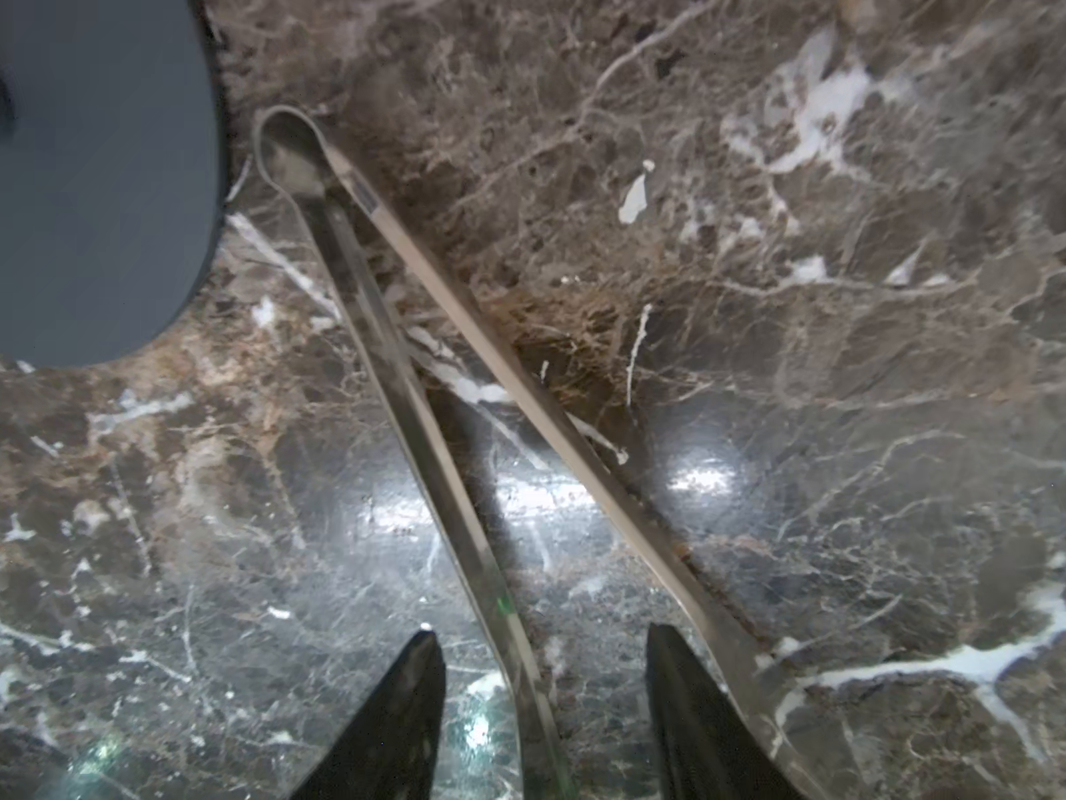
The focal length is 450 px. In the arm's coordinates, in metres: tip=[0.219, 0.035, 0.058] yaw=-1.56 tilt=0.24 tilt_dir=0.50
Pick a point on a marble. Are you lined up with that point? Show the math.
Marble: pixel (859, 351)
Going straight down, the gripper lands at: (564, 525)
Offset right in the picture ≈ 0.079 m
Offset up in the picture ≈ 0.054 m
Picture right, in the arm's axes = (cos(yaw), sin(yaw)) = (cos(-1.56), sin(-1.56)) = (0.011, -1.000)
Picture up, in the arm's axes = (-sin(yaw), cos(yaw)) = (1.000, 0.011)
Move = offset right × picture right + offset up × picture up = 0.079 × (0.011, -1.000) + 0.054 × (1.000, 0.011) = (0.055, -0.078) m
Goal = tip + move = (0.219, 0.035) + (0.055, -0.078) = (0.274, -0.043) m
Distance to move = √(0.055² + (-0.078)²) = 0.095 m
Lined up (within 0.02 m)? 0.095 ≥ 0.02, so no
